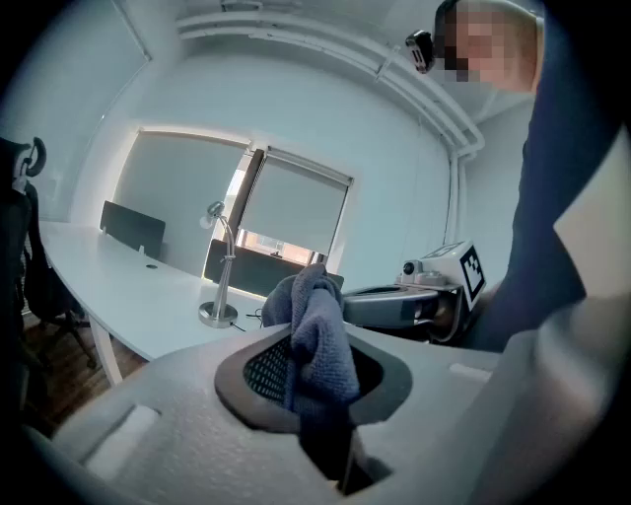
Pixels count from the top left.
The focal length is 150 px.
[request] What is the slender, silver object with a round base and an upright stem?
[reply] It is a desk lamp.
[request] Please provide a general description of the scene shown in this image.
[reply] The image shows an office-like room with pale walls, covered windows, and white pipes running near the ceiling, viewed through a wide-angle lens. A white desk and a dark chair are on the left, while a person in dark clothing leans in on the right. In the foreground, a bluish fabric item rests in a dark-rimmed opening of a light-coloured device.
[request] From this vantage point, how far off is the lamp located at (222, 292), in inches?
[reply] 19 in
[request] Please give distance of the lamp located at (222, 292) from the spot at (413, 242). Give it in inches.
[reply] 54 in
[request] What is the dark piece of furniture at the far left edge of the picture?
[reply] It is an office chair.
